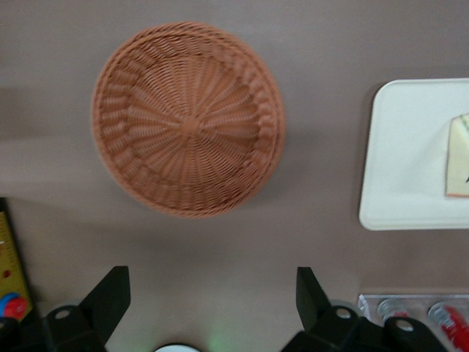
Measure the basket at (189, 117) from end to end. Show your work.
True size ≈ 28.9 cm
Edge pixels: (188, 23), (188, 216)
Size in the image = 216 - 23 = 193 px
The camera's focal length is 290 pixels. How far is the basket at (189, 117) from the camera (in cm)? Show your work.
Distance from the camera = focal length · true size / size in the image = 290 · 28.9 / 193 = 43.4 cm
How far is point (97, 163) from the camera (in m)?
0.510
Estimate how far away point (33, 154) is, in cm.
50.6
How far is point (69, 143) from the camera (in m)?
0.498
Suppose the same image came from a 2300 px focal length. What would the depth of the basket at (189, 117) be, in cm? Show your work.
Distance from the camera = focal length · true size / size in the image = 2300 · 28.9 / 193 = 344.4 cm
